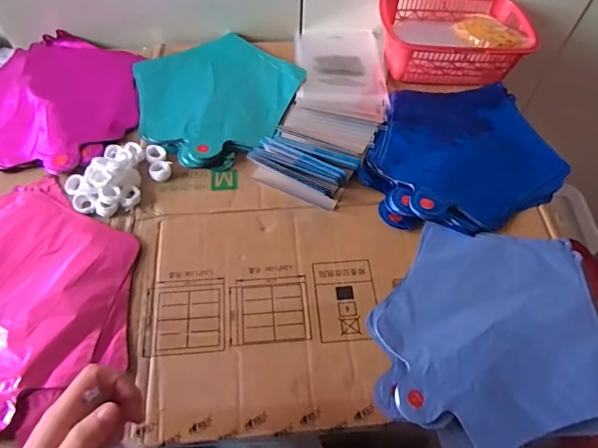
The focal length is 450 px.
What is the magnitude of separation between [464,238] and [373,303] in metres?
0.14

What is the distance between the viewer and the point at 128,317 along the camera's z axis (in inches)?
18.56

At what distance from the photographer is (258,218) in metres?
0.54

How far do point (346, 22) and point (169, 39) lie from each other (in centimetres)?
28.9

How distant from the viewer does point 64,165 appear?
22.23 inches

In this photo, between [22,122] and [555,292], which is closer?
[555,292]

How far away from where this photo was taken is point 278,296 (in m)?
0.49

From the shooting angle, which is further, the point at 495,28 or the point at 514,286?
the point at 495,28

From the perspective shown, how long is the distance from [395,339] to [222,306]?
183 millimetres

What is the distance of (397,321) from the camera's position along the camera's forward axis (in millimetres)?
473

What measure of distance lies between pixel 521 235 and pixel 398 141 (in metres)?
0.19

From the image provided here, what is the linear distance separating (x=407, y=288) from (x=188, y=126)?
1.150ft

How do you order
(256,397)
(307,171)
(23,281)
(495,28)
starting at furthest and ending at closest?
(495,28), (307,171), (23,281), (256,397)

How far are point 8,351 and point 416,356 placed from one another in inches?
15.68

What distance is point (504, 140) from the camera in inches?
24.98

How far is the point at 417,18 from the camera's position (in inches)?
28.03

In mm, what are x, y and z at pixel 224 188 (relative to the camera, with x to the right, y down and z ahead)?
(-93, -44, 560)

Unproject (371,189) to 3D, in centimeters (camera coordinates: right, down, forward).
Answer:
(9.1, -4.3, 56.4)

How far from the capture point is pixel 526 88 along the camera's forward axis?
874 millimetres

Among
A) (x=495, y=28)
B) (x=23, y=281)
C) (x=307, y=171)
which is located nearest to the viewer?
(x=23, y=281)

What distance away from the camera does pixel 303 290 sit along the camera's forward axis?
49.6cm

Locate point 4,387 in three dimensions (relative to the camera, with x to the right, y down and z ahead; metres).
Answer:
(-0.273, 0.151, 0.417)

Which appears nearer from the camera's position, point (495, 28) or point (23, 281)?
point (23, 281)
